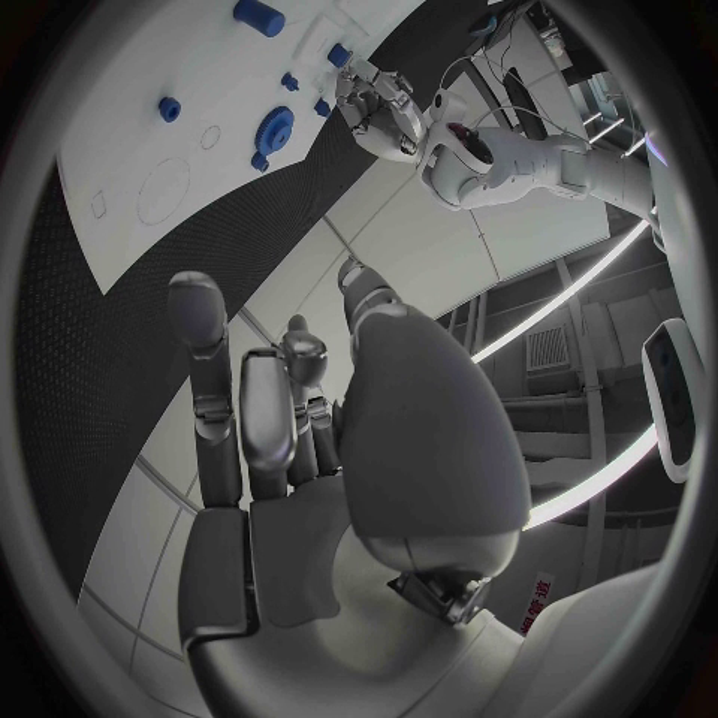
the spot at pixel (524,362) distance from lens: 2.37m.
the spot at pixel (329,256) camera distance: 1.46m.
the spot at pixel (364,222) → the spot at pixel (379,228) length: 0.14m.
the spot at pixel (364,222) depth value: 1.60m.
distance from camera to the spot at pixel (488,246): 1.32m.
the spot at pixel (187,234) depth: 0.20m.
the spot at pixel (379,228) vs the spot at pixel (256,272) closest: The spot at pixel (256,272).
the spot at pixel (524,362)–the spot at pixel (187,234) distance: 3.51m.
